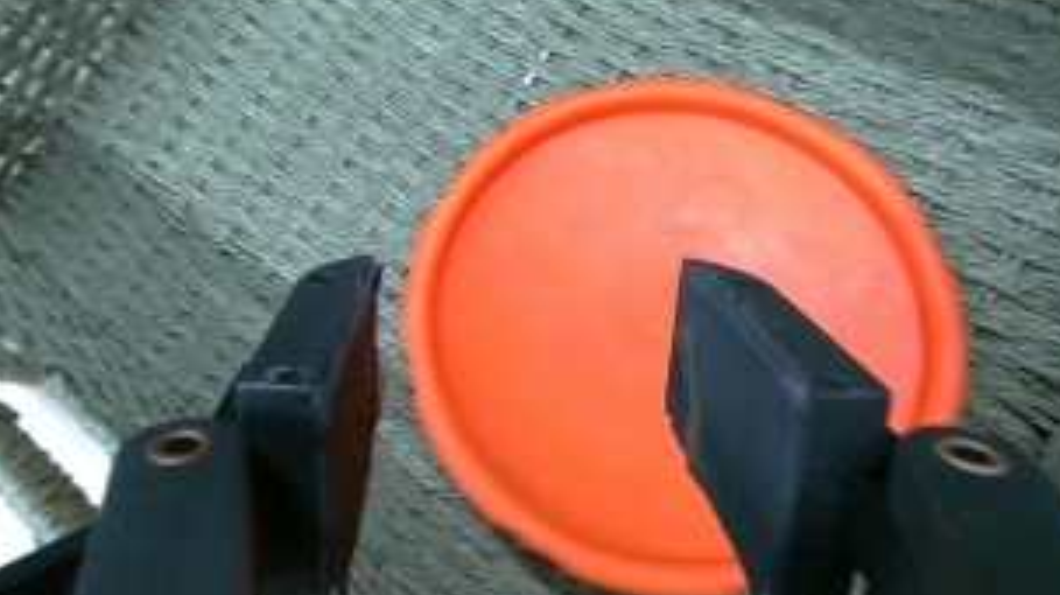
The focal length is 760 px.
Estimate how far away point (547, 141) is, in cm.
24.6
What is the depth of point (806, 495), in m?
0.073
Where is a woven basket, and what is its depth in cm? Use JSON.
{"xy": [61, 145], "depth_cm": 33.9}
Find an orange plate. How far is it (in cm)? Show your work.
Pixel: (659, 169)
Edge pixels: (466, 488), (874, 158)
Size in pixels = sqrt((874 - 466)^2 + (488 - 158)^2) = 525 px
Actual size ≈ 14.7 cm
Distance = focal length * actual size / size in pixels = 760 * 14.7 / 525 = 21.3 cm
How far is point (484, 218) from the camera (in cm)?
24.6
